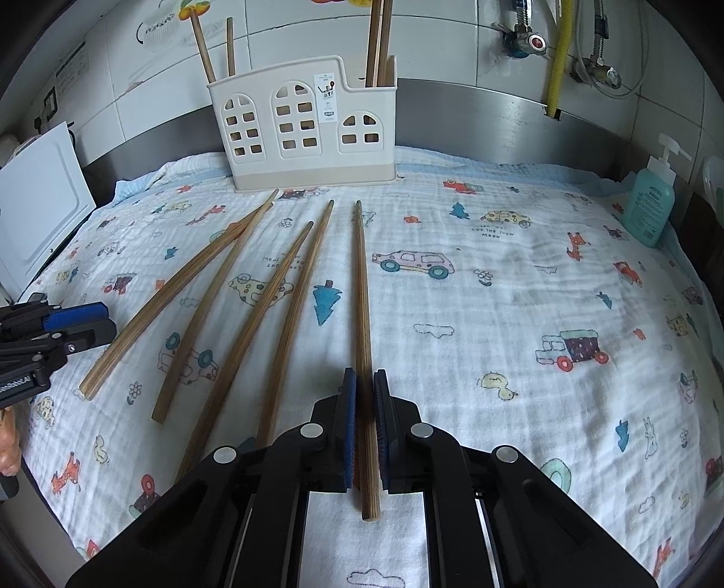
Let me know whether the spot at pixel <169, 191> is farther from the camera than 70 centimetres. nope
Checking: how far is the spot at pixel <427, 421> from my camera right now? about 11.5 centimetres
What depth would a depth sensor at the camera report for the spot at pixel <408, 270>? about 18.1 centimetres
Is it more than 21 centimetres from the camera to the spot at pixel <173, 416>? nope
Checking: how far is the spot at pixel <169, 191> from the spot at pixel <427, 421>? about 46.7 centimetres
